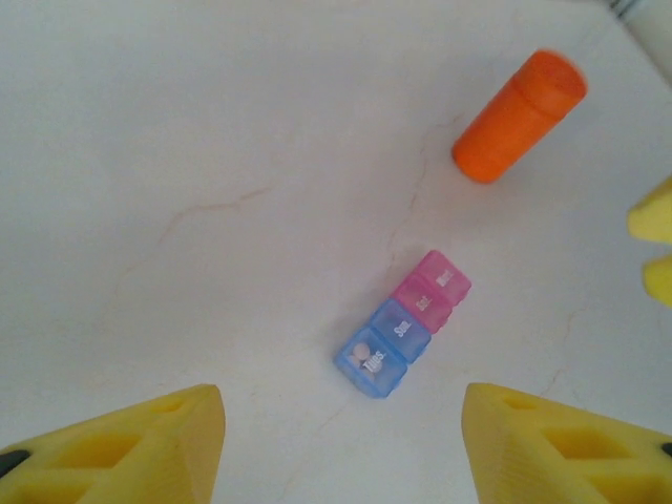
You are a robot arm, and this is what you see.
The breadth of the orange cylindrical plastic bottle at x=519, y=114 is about five centimetres.
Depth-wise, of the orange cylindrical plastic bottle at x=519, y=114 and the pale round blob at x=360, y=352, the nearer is the pale round blob.
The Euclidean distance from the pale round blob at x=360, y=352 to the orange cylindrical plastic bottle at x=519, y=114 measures twenty-two centimetres.
